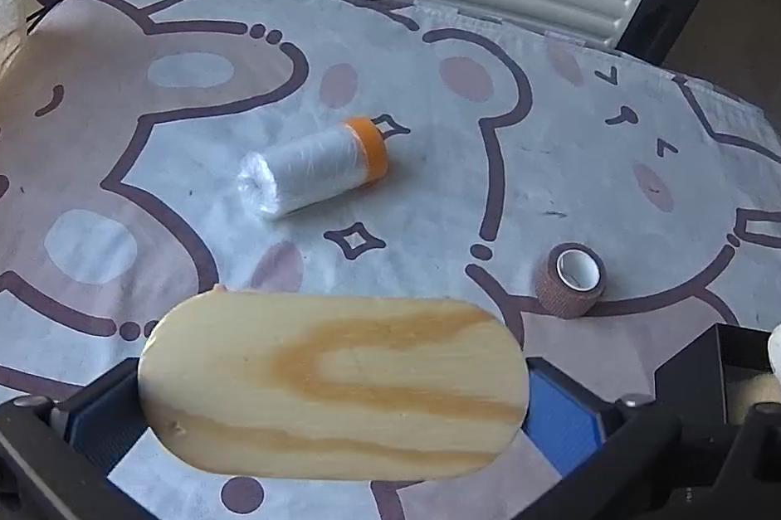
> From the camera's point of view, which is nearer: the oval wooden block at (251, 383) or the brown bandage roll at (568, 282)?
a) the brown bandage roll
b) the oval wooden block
b
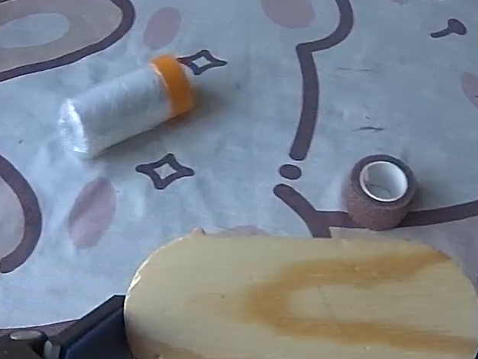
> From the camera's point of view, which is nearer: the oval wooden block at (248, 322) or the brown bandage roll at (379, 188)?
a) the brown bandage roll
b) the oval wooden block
b
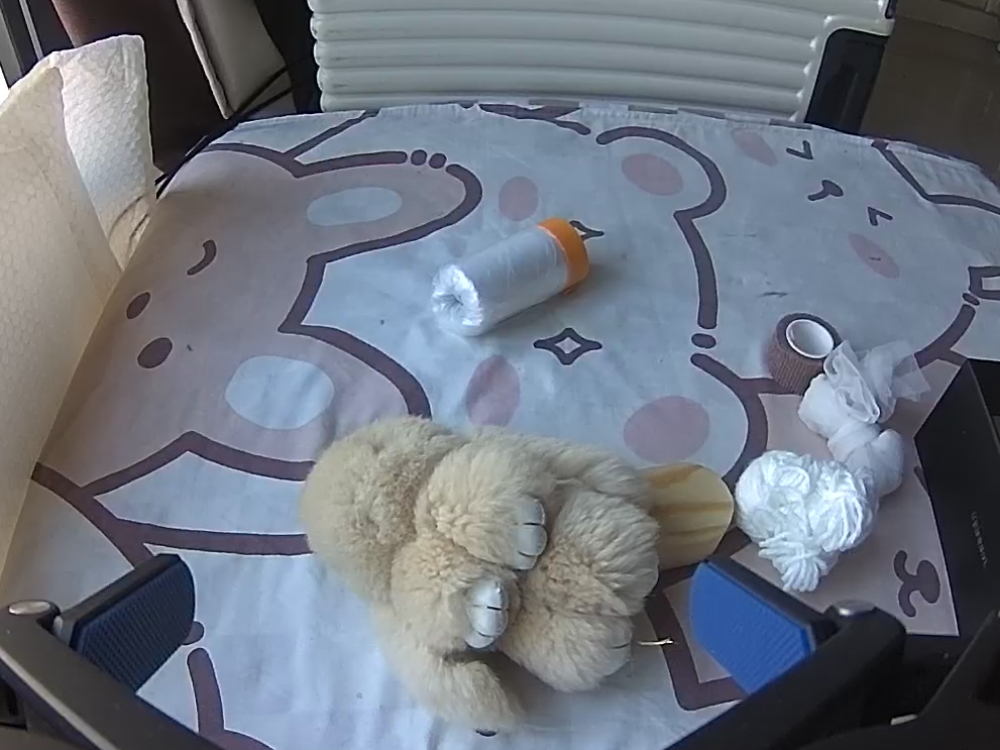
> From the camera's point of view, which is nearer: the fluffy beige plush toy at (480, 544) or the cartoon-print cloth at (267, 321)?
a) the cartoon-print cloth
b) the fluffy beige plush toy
b
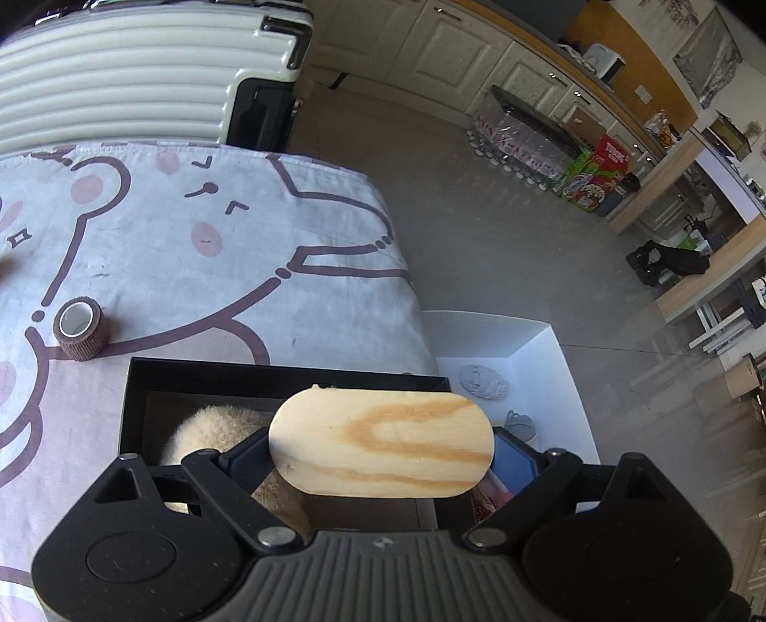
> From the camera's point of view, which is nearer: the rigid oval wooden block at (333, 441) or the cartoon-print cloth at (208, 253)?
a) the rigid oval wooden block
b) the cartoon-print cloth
a
